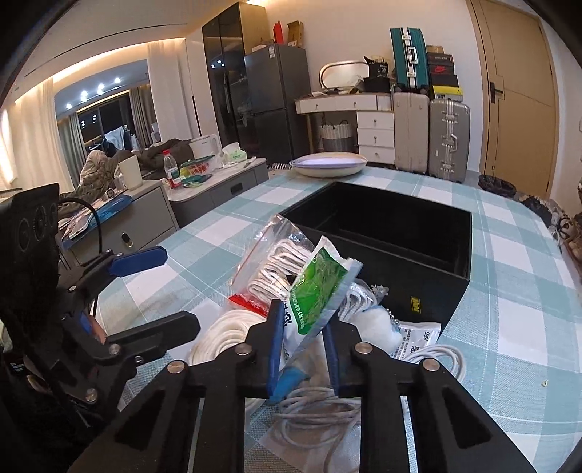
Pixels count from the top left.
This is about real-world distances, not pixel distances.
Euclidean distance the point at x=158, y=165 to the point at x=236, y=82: 1.6 m.
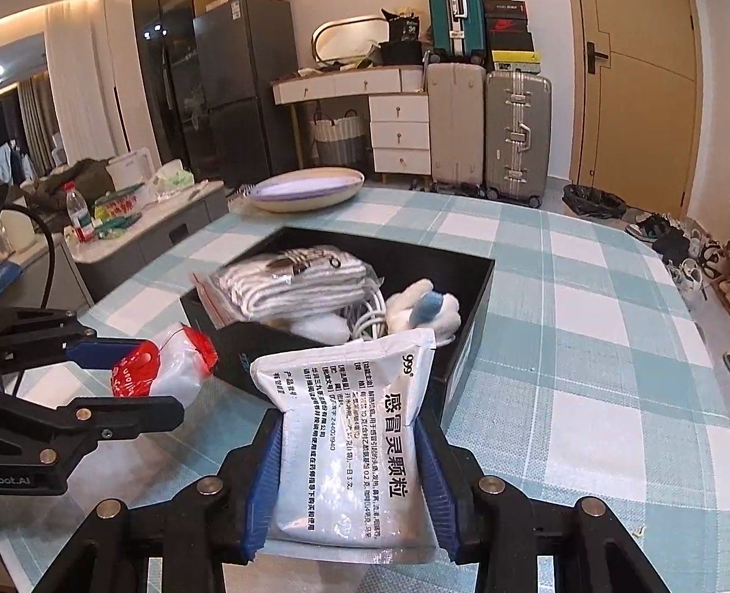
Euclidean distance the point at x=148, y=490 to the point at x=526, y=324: 0.3 m.
